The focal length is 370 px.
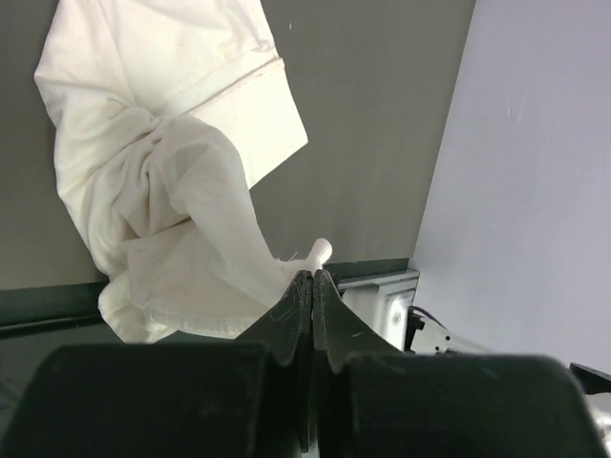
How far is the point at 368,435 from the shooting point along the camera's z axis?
30 mm

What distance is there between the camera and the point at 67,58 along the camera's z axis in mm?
280

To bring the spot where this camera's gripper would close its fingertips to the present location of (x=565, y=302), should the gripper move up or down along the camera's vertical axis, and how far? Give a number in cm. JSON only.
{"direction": "down", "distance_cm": 12.7}

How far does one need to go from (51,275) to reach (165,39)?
22.8 cm

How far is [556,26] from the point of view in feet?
2.472

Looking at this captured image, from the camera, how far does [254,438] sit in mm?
34

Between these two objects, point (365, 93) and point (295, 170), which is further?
point (365, 93)

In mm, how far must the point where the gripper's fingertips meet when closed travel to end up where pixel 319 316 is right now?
55

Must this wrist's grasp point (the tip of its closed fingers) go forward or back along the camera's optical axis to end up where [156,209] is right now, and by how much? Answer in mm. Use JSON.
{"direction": "forward", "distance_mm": 149}

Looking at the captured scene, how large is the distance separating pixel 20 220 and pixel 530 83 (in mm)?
900

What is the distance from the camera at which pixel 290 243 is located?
0.534 m

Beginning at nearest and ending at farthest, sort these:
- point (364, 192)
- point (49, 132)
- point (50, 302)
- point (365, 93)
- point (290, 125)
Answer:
point (49, 132) < point (50, 302) < point (290, 125) < point (365, 93) < point (364, 192)

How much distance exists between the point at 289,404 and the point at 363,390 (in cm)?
2.8

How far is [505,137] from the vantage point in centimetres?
80.6

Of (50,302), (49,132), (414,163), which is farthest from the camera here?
(414,163)

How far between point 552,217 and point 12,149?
0.856 metres

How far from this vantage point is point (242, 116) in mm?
414

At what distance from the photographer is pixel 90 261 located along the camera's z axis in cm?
33.2

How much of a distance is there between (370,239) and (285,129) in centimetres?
31.3

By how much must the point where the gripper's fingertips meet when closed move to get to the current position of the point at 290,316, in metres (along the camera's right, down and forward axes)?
(-0.006, 0.003, -0.056)

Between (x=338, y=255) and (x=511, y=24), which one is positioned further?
(x=511, y=24)

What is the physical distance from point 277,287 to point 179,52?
0.900 ft

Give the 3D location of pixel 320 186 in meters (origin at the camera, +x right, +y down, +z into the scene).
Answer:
(0.015, -0.063, 0.550)

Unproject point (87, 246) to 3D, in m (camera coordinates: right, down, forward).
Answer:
(-0.194, 0.015, 0.322)

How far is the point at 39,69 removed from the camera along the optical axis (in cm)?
26.9

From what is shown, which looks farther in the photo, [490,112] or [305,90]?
[490,112]

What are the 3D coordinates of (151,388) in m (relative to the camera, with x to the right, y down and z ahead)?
(-0.014, 0.014, 0.032)
